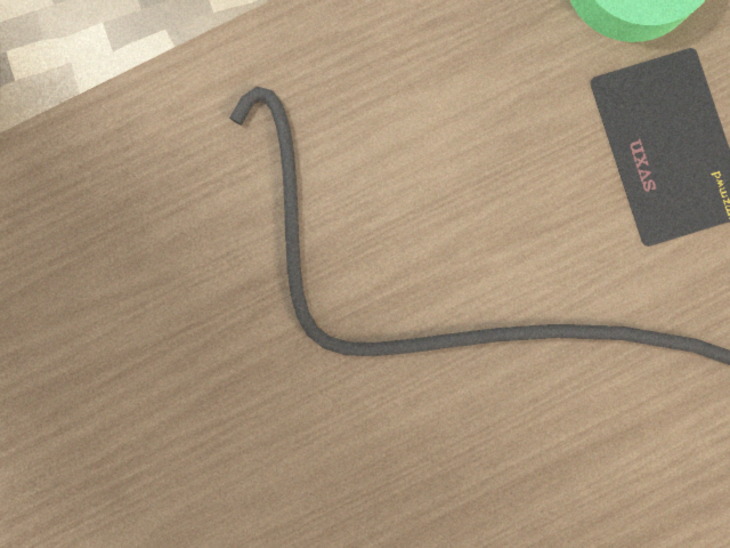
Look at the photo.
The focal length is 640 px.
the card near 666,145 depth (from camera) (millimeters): 310
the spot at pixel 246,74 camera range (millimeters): 314
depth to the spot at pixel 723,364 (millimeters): 306
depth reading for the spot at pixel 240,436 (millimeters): 306
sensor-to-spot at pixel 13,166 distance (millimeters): 313
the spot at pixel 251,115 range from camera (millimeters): 313
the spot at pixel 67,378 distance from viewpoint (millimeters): 308
